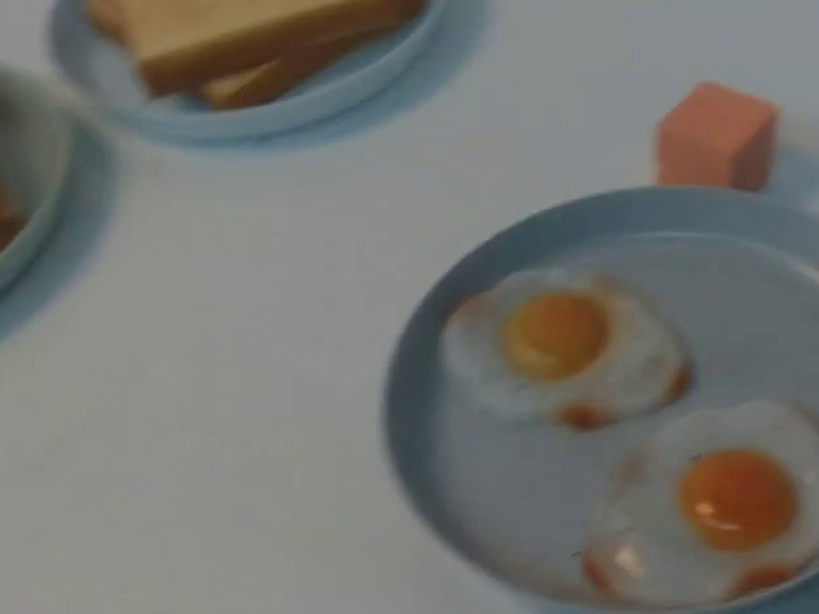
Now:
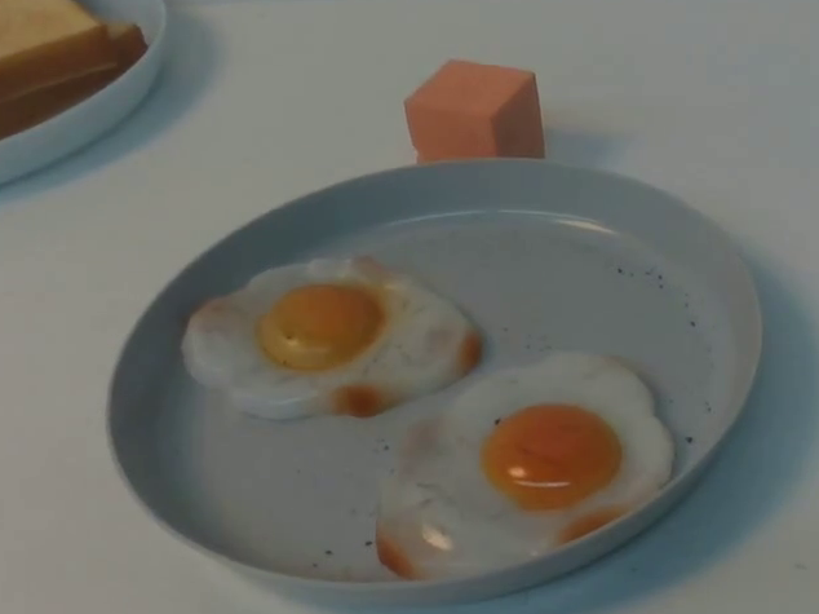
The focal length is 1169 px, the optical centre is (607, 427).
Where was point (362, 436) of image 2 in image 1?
[579, 451]
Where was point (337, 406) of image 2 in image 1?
[562, 418]
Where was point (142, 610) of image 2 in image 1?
[393, 574]
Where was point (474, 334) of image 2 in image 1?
[685, 364]
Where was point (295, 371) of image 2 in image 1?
[530, 379]
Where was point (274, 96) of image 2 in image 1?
[533, 66]
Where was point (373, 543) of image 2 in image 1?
[580, 555]
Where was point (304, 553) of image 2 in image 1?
[524, 551]
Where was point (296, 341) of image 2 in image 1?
[533, 349]
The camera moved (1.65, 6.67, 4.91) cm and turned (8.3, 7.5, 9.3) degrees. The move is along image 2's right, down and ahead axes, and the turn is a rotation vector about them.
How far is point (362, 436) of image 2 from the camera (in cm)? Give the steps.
Match in image 1: (579, 451)
Lens distortion: small
Without the rotation = (579, 451) rotated by (-8.3, -7.5, -9.3) degrees = (442, 640)
Disparity in y = 640 − 436 = 204 px
Pixels from centre = 640 − 427 = 213 px
Depth = (focal length × move down − pixels from centre × move ahead) / disparity = (1169 × 6.67 − 213 × 4.91) / 204 = (7797.23 − 1045.83) / 204 = 6751.4 / 204 = 33.1 cm
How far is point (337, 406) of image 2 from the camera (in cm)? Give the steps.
Match in image 1: (562, 418)
Lens distortion: small
Without the rotation = (562, 418) rotated by (-8.3, -7.5, -9.3) degrees = (419, 609)
Disparity in y = 609 − 406 = 203 px
Pixels from centre = 609 − 427 = 182 px
Depth = (focal length × move down − pixels from centre × move ahead) / disparity = (1169 × 6.67 − 182 × 4.91) / 203 = (7797.23 − 893.62) / 203 = 6903.61 / 203 = 34.0 cm
